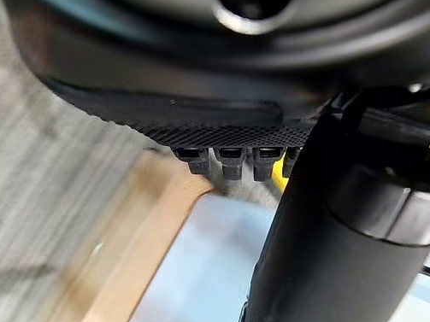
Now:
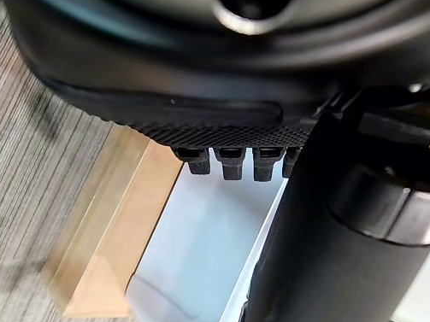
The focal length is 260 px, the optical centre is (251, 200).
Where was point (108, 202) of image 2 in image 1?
[106, 257]
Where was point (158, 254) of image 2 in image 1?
[149, 310]
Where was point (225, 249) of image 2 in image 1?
[214, 313]
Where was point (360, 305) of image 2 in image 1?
on the gripper
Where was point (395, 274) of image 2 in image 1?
on the gripper
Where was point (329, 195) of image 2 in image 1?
on the gripper
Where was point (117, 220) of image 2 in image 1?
[113, 276]
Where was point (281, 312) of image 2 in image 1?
on the gripper
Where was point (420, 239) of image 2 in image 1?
on the gripper
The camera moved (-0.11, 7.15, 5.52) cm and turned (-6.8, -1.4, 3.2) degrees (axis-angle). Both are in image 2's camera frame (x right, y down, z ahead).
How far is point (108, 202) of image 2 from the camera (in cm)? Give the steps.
Match in image 1: (106, 257)
Lens distortion: small
Corrected for the turn = (106, 257) rotated by (6.8, 1.4, -3.2) degrees = (119, 232)
Shift in y = 232 − 202 = 30 px
Pixels from centre = 232 − 200 = 32 px
Depth = (focal length × move down − pixels from centre × move ahead) / shift = (260 × 7.15 − 32 × 5.52) / 30 = (1859 − 176.64) / 30 = 1682.36 / 30 = 56.1 cm
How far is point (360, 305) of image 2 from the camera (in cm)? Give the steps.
Match in image 1: it moves with the camera, so can't triangulate
Depth by eye ≈ 7.0 cm
